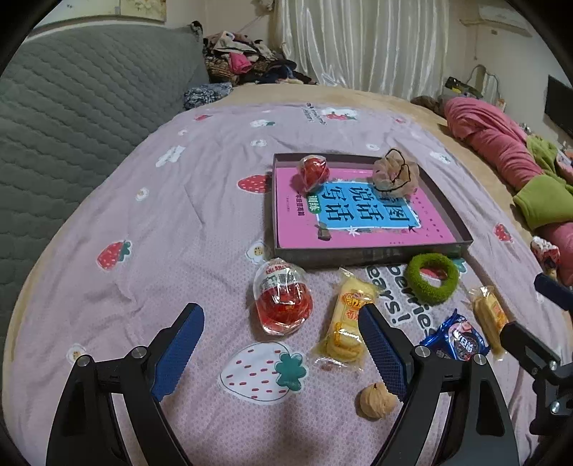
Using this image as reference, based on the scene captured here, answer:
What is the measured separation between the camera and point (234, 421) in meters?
0.141

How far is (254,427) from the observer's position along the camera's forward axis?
0.456ft

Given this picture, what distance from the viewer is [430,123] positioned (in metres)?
0.791

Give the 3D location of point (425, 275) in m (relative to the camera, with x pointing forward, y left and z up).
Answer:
(0.246, -0.187, -0.040)

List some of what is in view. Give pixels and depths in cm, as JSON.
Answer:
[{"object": "tray", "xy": [362, 255], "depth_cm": 25.3}, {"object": "yellow cake", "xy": [346, 323], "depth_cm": 18.3}, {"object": "walnut", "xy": [376, 400], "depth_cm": 14.0}, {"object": "beige scrunchie", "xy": [396, 174], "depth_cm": 34.4}, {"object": "egg", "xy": [283, 298], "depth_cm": 18.6}]

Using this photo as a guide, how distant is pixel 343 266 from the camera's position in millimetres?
265

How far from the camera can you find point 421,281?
0.217m

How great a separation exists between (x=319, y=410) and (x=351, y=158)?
410 mm

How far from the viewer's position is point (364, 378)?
0.169 m

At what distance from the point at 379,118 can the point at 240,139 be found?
21.41 inches

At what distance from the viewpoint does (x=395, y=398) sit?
0.140 m

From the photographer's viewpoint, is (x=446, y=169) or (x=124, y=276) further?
(x=446, y=169)

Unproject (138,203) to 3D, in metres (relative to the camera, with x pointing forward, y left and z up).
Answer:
(0.329, 0.258, 0.074)

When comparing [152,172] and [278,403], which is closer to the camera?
[278,403]

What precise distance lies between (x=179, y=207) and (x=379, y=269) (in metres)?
0.307

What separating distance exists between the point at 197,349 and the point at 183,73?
1.307 m

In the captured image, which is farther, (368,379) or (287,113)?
(287,113)

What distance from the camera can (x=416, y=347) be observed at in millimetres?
71
